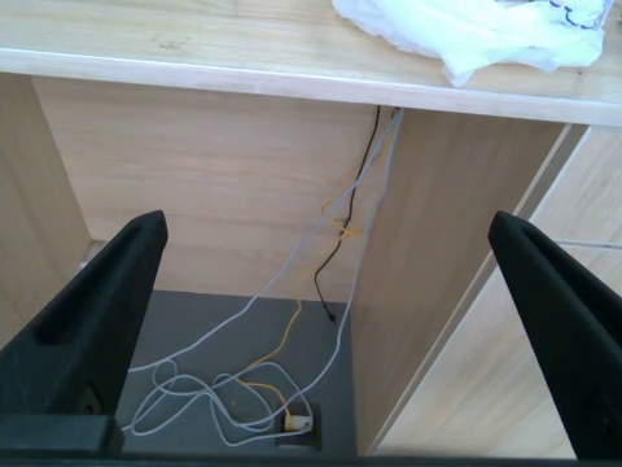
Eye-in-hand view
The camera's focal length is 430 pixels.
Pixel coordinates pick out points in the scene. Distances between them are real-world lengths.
The vector from the spot at pixel 423,257 to the spot at pixel 126,105 has a length of 66.8 cm.
The vector from the spot at pixel 188,243 to the spot at pixel 586,234 has a length of 95.1 cm.
The vector from the spot at pixel 366,221 to the spot at pixel 284,205 has a length of 20.9 cm.
From the lens, the spot at pixel 193,199 is about 106.8 cm away.
The spot at pixel 284,205 appears at a camera distance of 107.6 cm.
The distance from the camera to the spot at pixel 586,234 is 45.0 cm.
